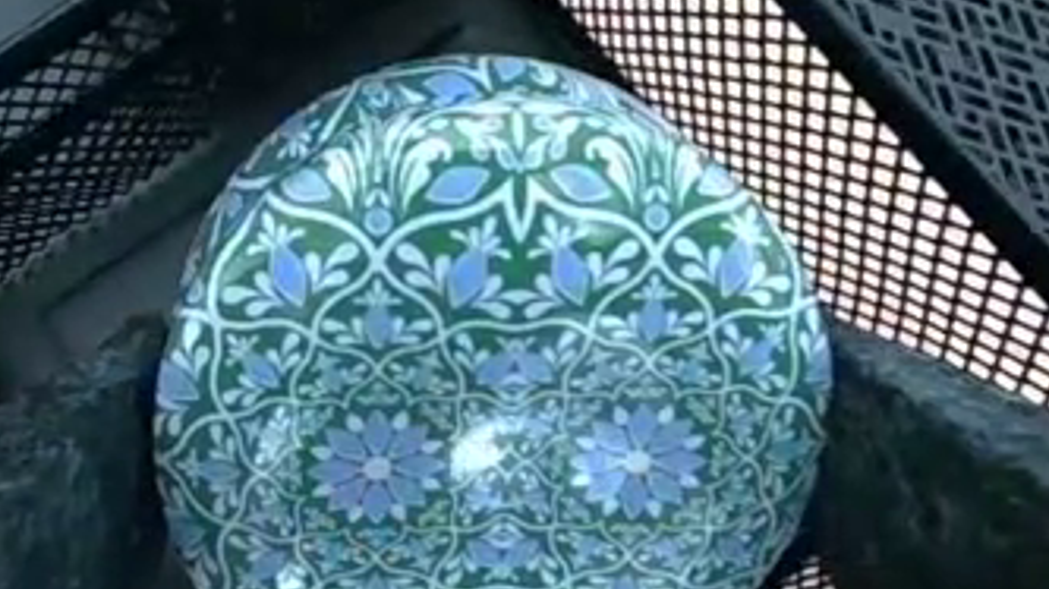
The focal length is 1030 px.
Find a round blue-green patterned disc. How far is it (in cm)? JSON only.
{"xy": [496, 370], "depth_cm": 8.8}
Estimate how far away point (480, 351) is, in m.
0.088
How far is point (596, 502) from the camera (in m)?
0.093
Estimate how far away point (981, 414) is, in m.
0.079
